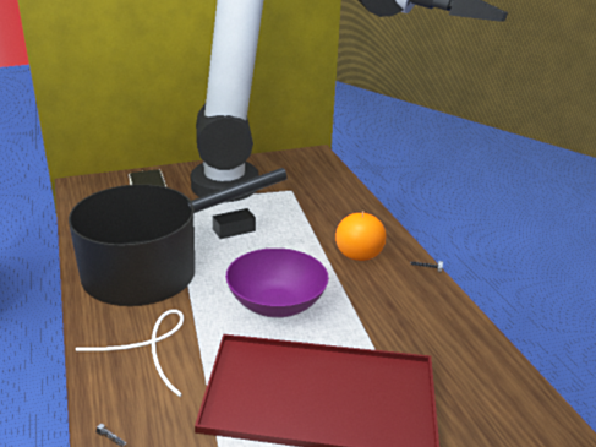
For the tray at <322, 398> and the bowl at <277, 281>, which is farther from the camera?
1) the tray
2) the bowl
2
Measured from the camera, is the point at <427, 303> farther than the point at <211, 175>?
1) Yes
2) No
2
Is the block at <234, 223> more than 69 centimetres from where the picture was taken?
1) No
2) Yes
2
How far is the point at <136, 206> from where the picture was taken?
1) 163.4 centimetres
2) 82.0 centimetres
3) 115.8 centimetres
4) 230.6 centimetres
3
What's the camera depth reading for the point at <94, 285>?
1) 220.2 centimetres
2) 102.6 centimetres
2
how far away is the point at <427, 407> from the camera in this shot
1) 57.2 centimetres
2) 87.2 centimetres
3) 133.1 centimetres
2
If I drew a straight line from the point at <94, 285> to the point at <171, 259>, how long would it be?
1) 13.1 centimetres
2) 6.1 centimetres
1
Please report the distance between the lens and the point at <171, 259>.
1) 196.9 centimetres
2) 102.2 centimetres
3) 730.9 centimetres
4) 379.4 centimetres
2
